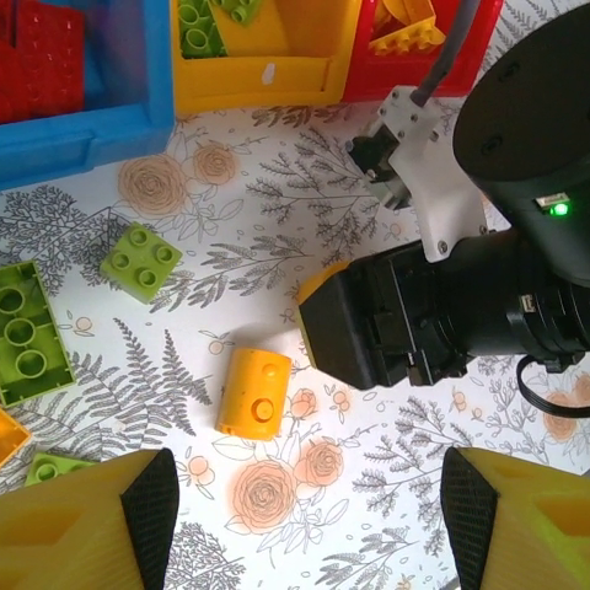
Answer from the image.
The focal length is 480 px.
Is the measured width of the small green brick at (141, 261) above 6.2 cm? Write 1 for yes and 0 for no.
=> 0
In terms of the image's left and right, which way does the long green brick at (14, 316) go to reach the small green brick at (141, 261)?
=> right
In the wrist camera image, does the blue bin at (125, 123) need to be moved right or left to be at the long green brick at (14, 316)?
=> left
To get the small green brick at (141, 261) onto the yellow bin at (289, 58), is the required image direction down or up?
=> up
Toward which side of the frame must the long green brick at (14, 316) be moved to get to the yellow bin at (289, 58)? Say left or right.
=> right
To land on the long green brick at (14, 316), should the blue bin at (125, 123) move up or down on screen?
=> down
